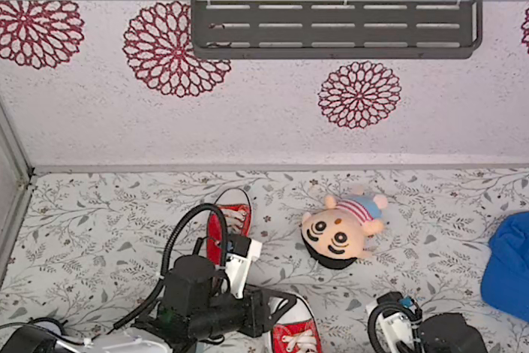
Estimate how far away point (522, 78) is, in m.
1.122
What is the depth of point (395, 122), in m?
1.207
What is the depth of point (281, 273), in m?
1.068
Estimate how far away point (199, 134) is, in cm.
121.5
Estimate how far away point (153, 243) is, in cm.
111.5
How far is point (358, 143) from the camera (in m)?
1.250
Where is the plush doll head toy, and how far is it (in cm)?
(335, 236), 101.7 cm
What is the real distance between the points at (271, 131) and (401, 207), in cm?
32.4
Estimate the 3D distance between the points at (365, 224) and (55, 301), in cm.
59.5
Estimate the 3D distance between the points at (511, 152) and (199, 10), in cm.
76.1
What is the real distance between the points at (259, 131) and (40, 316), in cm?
57.7
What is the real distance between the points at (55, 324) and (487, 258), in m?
0.811
